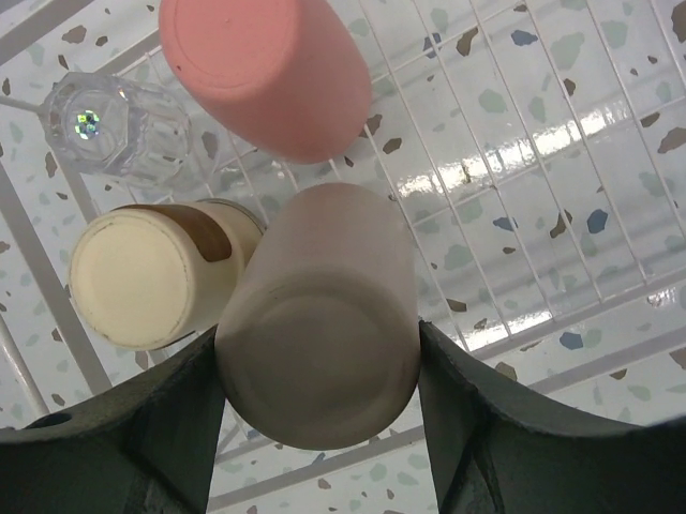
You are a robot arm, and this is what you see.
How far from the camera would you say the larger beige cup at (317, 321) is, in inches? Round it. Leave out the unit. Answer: 5
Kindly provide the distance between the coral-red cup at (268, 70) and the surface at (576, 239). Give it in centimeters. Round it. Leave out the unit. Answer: 23
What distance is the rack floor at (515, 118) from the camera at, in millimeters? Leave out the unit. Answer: 270
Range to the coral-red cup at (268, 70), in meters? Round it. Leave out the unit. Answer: 0.14
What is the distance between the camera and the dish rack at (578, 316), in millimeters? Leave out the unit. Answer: 279
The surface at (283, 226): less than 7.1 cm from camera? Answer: No
